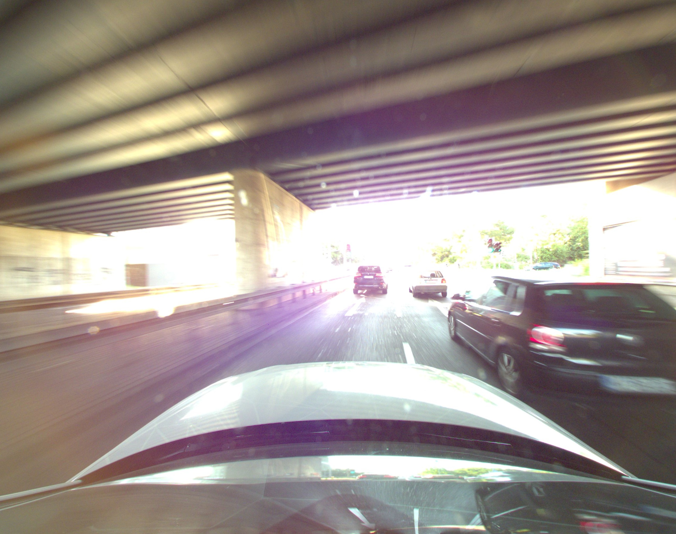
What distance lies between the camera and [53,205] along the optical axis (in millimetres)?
13317

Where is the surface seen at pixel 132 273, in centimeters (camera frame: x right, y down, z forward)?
(-2225, 85, 2679)

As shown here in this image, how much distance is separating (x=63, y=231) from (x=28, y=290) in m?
7.03

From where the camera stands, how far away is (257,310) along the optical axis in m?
8.35

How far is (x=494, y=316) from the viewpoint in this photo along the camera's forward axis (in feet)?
10.7

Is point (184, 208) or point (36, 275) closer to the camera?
point (184, 208)

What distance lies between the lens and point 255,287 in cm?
865

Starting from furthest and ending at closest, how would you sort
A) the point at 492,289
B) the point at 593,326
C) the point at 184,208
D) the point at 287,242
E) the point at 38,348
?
the point at 184,208
the point at 287,242
the point at 492,289
the point at 38,348
the point at 593,326

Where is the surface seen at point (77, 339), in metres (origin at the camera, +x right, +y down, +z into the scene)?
(-2.98, 0.82, 2.84)

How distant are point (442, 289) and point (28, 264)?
86.9 ft

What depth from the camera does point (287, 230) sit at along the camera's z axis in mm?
10950

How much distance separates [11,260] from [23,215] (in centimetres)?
298

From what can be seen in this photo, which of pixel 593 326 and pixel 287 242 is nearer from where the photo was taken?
pixel 593 326

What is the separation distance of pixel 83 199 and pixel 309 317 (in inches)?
528

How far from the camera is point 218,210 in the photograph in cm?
1573

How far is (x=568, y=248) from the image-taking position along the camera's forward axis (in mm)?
52208

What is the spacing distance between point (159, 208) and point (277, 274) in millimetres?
10550

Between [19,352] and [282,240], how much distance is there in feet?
27.3

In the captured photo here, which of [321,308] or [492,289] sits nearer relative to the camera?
[492,289]

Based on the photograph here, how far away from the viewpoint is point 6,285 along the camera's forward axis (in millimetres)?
16069

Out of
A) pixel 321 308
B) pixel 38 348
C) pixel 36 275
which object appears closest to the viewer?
pixel 38 348

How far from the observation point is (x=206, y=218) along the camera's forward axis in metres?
17.9

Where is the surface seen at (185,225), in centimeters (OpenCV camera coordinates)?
(-1229, -309, 1973)
